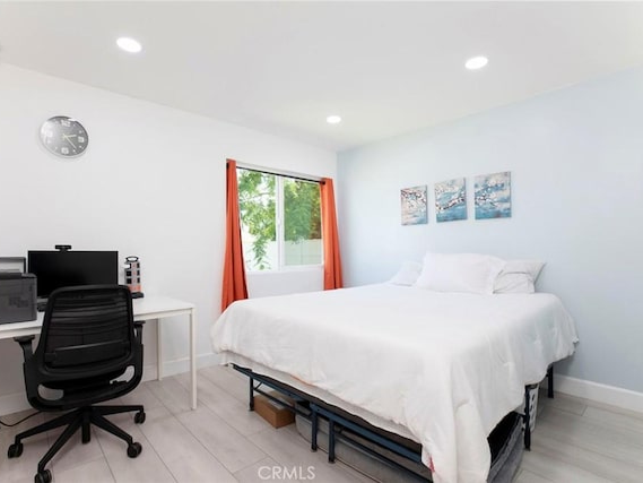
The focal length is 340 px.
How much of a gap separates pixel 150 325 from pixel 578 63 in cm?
395

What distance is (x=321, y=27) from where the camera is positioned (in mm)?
2038

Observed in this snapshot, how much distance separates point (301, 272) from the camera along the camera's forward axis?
4.32 metres

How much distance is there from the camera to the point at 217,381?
9.71ft

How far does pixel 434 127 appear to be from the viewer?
374 cm

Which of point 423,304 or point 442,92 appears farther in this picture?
point 442,92

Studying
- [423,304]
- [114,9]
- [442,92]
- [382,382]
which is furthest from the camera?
[442,92]

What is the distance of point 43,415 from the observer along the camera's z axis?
232 centimetres

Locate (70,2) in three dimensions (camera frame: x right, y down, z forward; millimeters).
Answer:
(-1335, -1266, 1772)

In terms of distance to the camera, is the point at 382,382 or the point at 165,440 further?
the point at 165,440

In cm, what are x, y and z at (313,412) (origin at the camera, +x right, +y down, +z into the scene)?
(-5, 96, 193)

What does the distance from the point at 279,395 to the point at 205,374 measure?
1021mm

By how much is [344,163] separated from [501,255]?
231cm

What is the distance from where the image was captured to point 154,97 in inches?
116

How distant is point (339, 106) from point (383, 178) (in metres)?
1.26

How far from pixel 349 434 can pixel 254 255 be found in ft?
8.05

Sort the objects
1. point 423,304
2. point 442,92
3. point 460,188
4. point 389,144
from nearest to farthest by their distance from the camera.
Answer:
point 423,304, point 442,92, point 460,188, point 389,144

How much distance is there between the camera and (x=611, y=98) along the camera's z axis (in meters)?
2.67

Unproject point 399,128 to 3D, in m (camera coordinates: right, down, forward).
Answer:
(0.85, -1.24, 3.81)

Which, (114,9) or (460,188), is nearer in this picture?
(114,9)

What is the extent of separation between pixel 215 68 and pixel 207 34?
411 mm

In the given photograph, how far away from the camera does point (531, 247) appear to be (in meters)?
3.06

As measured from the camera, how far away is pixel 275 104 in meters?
3.13
